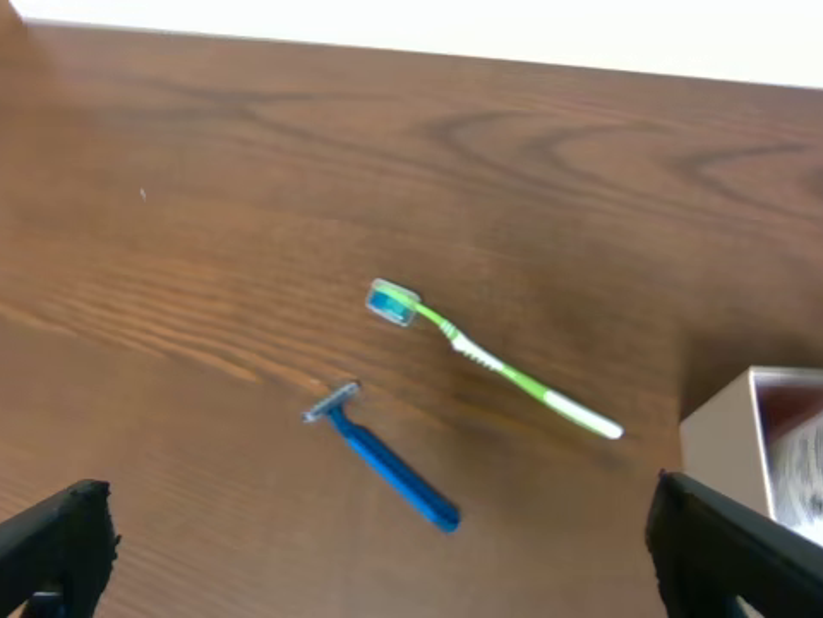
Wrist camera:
Input: sideways move needed to align with the blue razor?
Output: 35 mm right
Input: How far should I advance the hand so its fingertips are level with the toothbrush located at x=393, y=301?
Output: 288 mm
Input: Is the toothbrush right of the gripper or left of it?
Output: right
Input: If we only count the gripper's forward direction, how far is the blue razor from the fingertips?
Output: 179 mm
